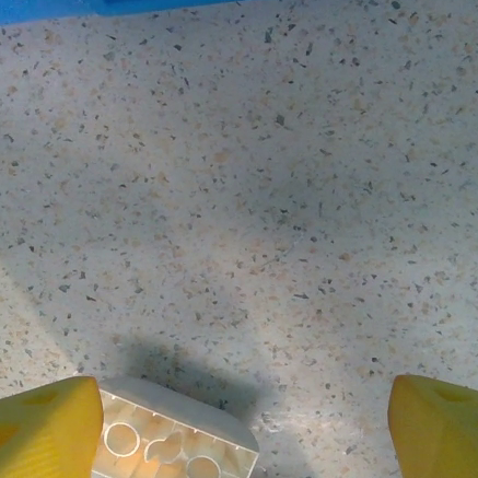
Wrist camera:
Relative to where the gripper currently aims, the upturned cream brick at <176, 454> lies 0.9 inches left and 2.7 inches down.
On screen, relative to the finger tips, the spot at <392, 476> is lower.
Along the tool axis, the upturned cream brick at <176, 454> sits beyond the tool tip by 1.5 inches.
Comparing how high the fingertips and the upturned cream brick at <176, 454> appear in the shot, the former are higher.
